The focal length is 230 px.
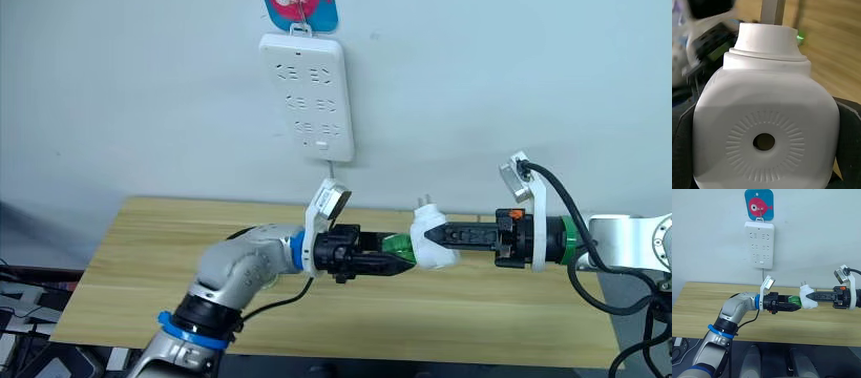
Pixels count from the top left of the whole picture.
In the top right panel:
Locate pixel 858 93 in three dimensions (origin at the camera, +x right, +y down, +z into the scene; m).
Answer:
(0.136, -0.001, 0.356)

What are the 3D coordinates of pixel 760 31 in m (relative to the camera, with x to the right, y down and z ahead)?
(-0.003, -0.024, 0.086)

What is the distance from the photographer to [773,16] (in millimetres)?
95

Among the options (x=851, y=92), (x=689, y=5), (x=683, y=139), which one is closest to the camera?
(x=683, y=139)

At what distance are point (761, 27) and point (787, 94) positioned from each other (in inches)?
1.07

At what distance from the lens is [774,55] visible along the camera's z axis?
8.6 centimetres

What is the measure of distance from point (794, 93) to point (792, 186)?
0.038 meters

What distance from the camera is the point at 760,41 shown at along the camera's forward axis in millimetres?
86

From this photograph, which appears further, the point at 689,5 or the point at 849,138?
the point at 689,5

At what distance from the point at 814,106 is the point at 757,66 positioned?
25 millimetres

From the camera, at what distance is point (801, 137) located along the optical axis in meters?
0.087

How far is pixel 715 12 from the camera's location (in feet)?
0.629

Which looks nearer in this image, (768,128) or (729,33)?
(768,128)

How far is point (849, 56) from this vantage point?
0.375 metres

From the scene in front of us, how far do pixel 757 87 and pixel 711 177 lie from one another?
0.039 metres

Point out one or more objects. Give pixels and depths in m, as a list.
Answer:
- heater (765, 139): 0.089 m

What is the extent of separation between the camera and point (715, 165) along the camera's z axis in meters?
0.086

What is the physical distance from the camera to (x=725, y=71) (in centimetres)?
8.8
